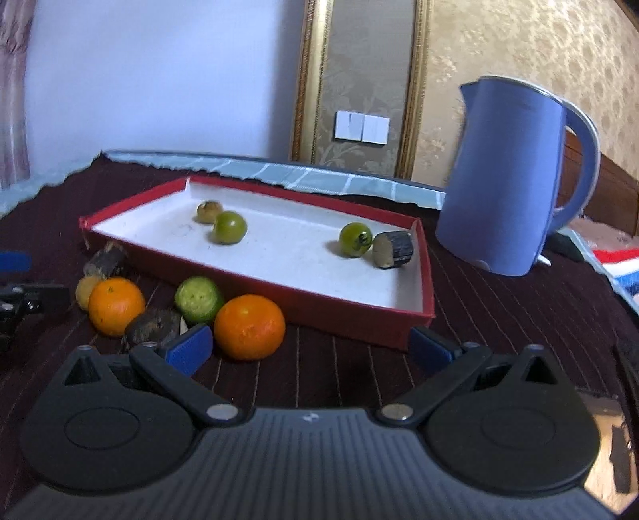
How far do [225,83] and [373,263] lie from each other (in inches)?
35.31

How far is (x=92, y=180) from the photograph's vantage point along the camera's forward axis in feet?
1.562

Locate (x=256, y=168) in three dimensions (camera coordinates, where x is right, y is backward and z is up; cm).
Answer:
(-11.3, -59.9, 17.8)

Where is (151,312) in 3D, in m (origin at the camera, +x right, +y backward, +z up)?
(-0.101, -0.167, -0.037)

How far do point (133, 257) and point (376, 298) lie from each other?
0.208 meters

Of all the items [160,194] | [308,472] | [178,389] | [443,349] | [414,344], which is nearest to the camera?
[308,472]

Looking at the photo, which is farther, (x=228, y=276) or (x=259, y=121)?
(x=259, y=121)

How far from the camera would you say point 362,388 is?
16.1 centimetres

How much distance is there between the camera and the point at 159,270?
8.55 inches

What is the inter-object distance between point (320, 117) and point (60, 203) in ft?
2.470

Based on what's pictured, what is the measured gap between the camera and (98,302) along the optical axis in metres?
0.157

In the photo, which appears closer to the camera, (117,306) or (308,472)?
(308,472)

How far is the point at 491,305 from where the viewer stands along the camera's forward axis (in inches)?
9.53

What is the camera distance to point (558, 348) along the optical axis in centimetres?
18.5

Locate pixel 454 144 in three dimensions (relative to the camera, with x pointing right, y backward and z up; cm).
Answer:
(53.3, -96.3, 40.8)

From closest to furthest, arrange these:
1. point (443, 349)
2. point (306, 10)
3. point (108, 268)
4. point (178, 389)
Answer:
1. point (178, 389)
2. point (443, 349)
3. point (108, 268)
4. point (306, 10)

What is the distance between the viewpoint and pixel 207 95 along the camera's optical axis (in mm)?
882

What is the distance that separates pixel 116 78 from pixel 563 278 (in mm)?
1387

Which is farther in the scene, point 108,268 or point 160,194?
point 160,194

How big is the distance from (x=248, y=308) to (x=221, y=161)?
54.9 cm

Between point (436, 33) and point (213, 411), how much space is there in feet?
3.849

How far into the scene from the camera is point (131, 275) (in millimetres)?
228

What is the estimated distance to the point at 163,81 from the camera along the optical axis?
2.748 feet
